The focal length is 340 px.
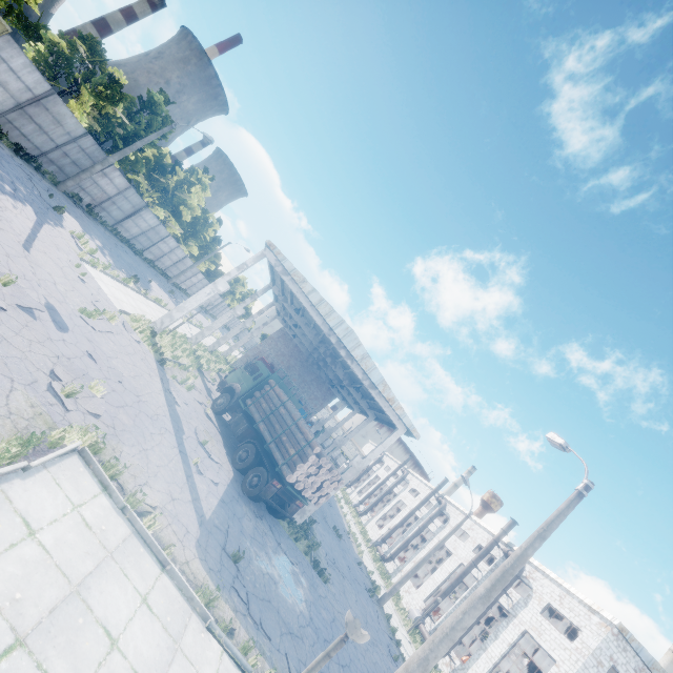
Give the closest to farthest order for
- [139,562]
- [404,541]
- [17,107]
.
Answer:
[139,562], [17,107], [404,541]

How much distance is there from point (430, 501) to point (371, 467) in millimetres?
22089

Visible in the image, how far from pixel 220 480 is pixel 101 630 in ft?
25.5

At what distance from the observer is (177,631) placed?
609 cm

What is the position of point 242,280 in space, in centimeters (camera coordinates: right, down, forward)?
(-2035, -1216, 7275)

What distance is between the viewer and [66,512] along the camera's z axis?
5.71 meters

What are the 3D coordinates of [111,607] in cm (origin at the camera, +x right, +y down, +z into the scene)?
(-352, 424, 527)

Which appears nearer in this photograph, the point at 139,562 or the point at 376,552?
the point at 139,562

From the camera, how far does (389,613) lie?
24156 millimetres

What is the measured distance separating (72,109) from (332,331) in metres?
23.1

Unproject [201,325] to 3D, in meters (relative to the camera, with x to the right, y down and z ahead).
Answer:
(-15.15, -1.24, 37.72)

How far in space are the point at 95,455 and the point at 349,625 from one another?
21.9 feet

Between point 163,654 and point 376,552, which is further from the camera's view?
point 376,552

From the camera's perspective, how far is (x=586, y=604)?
22.8m

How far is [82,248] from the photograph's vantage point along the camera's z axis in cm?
1717

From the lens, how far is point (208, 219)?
46.4 metres

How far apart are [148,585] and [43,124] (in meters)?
24.6

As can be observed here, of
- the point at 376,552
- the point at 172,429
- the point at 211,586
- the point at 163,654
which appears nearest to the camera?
the point at 163,654

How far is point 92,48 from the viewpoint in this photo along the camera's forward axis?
2103cm

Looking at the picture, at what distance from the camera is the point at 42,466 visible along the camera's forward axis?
592 centimetres

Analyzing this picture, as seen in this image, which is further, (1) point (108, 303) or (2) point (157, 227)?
(2) point (157, 227)

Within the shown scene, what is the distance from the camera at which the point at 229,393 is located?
1953 cm

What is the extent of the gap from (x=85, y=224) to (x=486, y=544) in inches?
1685
